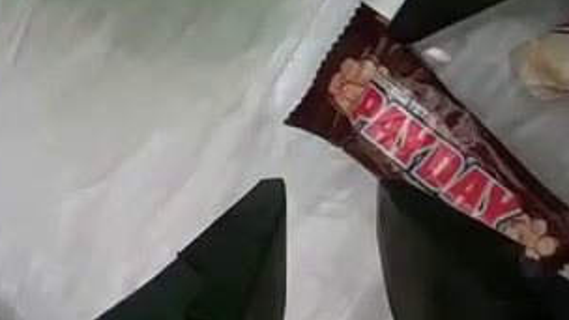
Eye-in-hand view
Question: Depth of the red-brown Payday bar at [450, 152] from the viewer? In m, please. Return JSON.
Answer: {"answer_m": 0.192}

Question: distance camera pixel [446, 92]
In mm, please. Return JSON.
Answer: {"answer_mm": 191}

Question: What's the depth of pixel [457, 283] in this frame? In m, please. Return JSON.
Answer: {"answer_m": 0.073}

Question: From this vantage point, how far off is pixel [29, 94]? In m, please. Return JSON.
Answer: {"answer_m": 0.230}

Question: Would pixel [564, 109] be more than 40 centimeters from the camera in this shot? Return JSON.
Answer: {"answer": false}

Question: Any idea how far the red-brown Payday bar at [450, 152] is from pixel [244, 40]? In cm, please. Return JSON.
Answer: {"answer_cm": 7.8}

